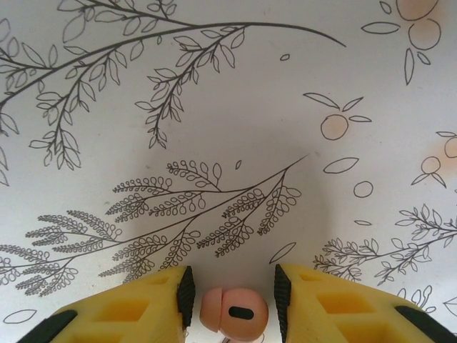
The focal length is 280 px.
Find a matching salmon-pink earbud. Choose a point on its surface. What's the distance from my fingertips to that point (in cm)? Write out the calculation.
Where the fingertips would meet: at (234, 277), depth ≈ 9.3 cm
Matching salmon-pink earbud: at (235, 312), depth ≈ 8.9 cm
Ahead = object depth - fingertip depth = 8.9 - 9.3 = -0.4 cm
Right of the fingertips ≈ 0.1 cm
Down from the fingertips ≈ 1.0 cm
Distance = √(ahead² + right² + down²) = √((-0.4)² + 0.1² + 1.0²) = 1.1 cm
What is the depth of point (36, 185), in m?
0.085
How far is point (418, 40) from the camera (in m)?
0.082
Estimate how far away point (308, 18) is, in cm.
7.9
